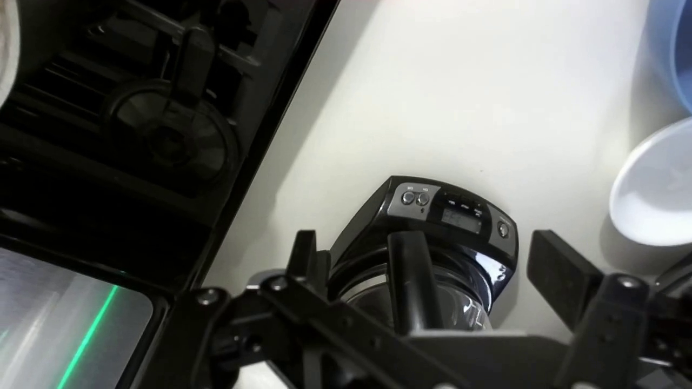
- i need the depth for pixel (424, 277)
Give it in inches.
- ~10.1 inches.
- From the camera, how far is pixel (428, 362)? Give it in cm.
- ~7.6 centimeters.
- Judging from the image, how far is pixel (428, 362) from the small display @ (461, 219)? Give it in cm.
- ~28.5 centimeters.
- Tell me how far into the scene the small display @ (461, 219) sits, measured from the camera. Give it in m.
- ~0.349 meters.
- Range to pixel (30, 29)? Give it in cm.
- ~18.0 centimeters.
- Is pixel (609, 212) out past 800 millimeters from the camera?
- No.
